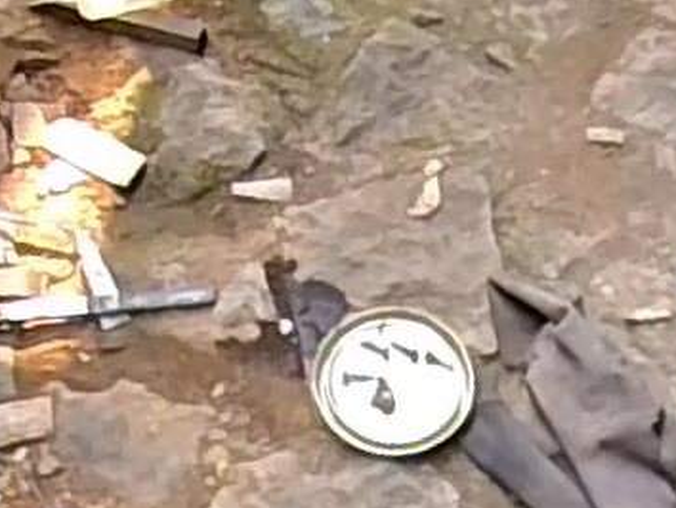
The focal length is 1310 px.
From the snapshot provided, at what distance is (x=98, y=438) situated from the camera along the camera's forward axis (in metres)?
0.87

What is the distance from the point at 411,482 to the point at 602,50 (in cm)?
38.8

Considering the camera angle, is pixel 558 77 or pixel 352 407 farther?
pixel 558 77

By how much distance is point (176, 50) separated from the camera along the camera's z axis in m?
1.03

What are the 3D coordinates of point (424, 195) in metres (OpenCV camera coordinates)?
(0.063, -0.042, 0.945)

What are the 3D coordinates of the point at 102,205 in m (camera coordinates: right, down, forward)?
(-0.175, -0.036, 0.964)

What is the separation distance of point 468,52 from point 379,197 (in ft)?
0.51

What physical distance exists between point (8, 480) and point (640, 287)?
1.484 ft

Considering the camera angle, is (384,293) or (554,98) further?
(554,98)

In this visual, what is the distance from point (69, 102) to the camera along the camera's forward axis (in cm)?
101.7

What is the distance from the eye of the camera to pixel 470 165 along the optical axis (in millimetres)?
969

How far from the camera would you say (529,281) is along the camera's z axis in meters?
0.89

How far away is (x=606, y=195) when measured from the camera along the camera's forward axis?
3.160 feet

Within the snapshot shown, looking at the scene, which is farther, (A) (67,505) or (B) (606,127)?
(B) (606,127)

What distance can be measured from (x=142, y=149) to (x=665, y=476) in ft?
1.44

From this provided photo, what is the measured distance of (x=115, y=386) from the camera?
0.90 meters

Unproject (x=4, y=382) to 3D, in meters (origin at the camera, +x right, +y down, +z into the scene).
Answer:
(-0.229, 0.088, 0.894)

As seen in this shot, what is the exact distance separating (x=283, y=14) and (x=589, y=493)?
1.474 ft

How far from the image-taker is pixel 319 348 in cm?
89.2

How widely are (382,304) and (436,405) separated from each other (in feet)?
0.27

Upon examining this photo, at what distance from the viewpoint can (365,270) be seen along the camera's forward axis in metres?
0.92
